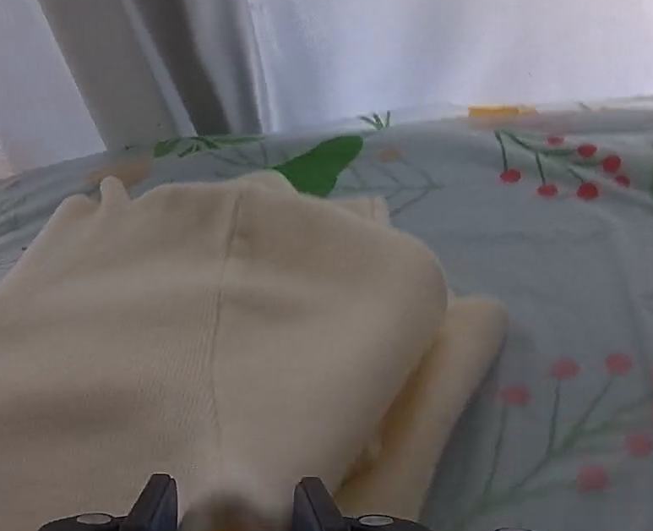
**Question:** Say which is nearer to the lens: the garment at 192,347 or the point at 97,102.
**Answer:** The garment at 192,347, I think.

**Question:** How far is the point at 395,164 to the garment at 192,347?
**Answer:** 19.9 centimeters

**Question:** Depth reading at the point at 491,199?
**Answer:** Looks like 33.8 centimeters.

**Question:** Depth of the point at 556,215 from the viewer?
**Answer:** That's 31.7 centimeters.

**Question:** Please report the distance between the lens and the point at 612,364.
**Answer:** Its depth is about 23.7 centimeters.

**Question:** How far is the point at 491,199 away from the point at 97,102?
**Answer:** Best guess: 32.9 centimeters.

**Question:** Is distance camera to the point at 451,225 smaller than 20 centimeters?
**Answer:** no

